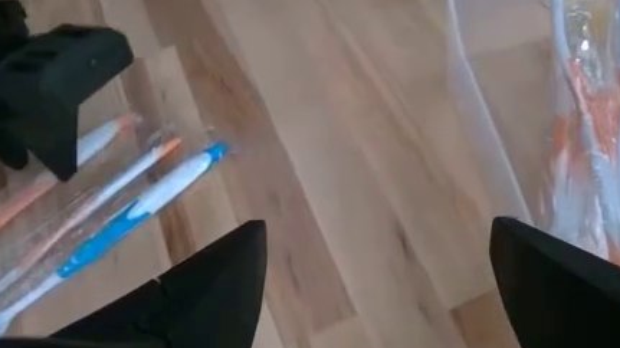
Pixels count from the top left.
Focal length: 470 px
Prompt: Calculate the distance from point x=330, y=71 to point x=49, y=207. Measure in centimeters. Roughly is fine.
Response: 20 cm.

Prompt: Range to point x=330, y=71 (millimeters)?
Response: 319 mm.

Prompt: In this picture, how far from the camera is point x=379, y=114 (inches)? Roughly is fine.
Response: 12 in.

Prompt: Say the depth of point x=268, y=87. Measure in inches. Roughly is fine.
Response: 13 in.

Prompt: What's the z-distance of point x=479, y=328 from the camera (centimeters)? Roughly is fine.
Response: 24 cm.

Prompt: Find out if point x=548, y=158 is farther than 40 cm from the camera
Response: No.

